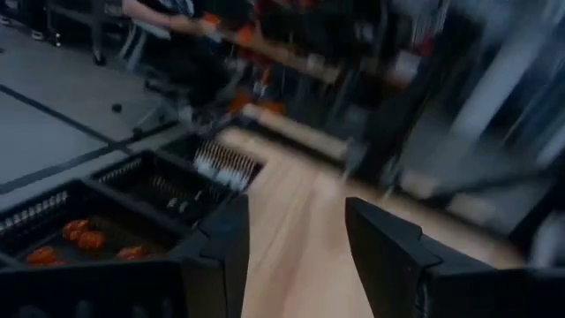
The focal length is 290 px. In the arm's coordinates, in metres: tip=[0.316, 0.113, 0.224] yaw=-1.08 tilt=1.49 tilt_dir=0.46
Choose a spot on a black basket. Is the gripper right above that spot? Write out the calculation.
Black basket: at (216, 160)
Going straight down, the gripper lands: below the image
Offset right in the image ≈ -0.082 m
Offset up in the image ≈ 0.381 m
Image right, in the arm's axes = (cos(yaw), sin(yaw)) = (cos(-1.08), sin(-1.08)) = (0.471, -0.882)
Image up, in the arm's axes = (-sin(yaw), cos(yaw)) = (0.882, 0.471)
Move = offset right × image right + offset up × image up = -0.082 × (0.471, -0.882) + 0.381 × (0.882, 0.471) = (0.297, 0.252) m
Goal = tip + move = (0.316, 0.113) + (0.297, 0.252) = (0.613, 0.365) m
Length of the move = √(0.297² + 0.252²) = 0.390 m
Lined up (within 0.02 m)? 0.390 ≥ 0.02, so no
